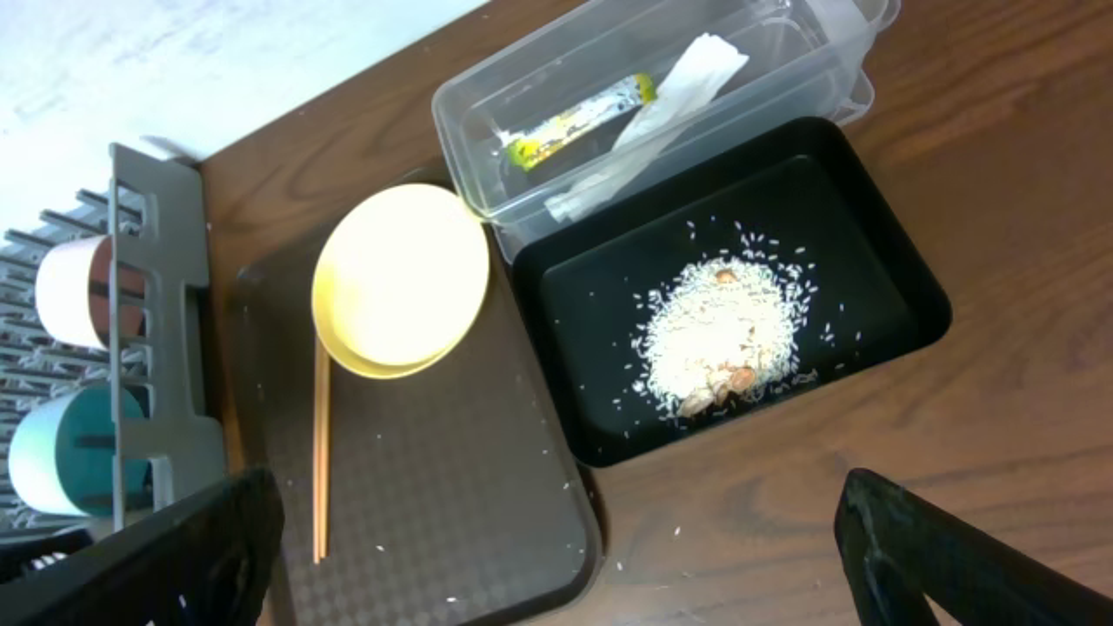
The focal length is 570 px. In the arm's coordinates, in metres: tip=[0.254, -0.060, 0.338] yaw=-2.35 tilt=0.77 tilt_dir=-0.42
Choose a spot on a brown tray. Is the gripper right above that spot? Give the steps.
Brown tray: pixel (465, 545)
Spot straight below the gripper: (706, 487)
Offset right in the image ≈ -0.191 m
Offset up in the image ≈ -0.046 m
Image right, in the arm's axes = (cos(yaw), sin(yaw)) = (cos(-2.35), sin(-2.35)) = (-0.703, -0.711)
Image up, in the arm's axes = (-sin(yaw), cos(yaw)) = (0.711, -0.703)
Move = offset right * image right + offset up * image up = -0.191 * (-0.703, -0.711) + (-0.046) * (0.711, -0.703) = (0.102, 0.168) m
New position = tip + move = (0.254, -0.060) + (0.102, 0.168) = (0.356, 0.108) m
Distance to move = sqrt(0.102^2 + 0.168^2) = 0.197 m
Lined up (within 0.02 m)? 0.197 >= 0.02, so no
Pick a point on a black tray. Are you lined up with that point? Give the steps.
Black tray: pixel (786, 185)
Spot straight below the gripper: (706, 487)
Offset right in the image ≈ 0.078 m
Offset up in the image ≈ 0.229 m
Image right, in the arm's axes = (cos(yaw), sin(yaw)) = (cos(-2.35), sin(-2.35)) = (-0.703, -0.711)
Image up, in the arm's axes = (-sin(yaw), cos(yaw)) = (0.711, -0.703)
Move = offset right * image right + offset up * image up = 0.078 * (-0.703, -0.711) + 0.229 * (0.711, -0.703) = (0.108, -0.216) m
New position = tip + move = (0.254, -0.060) + (0.108, -0.216) = (0.362, -0.276) m
Distance to move = sqrt(0.108^2 + (-0.216)^2) = 0.241 m
Lined up (within 0.02 m)? 0.241 >= 0.02, so no
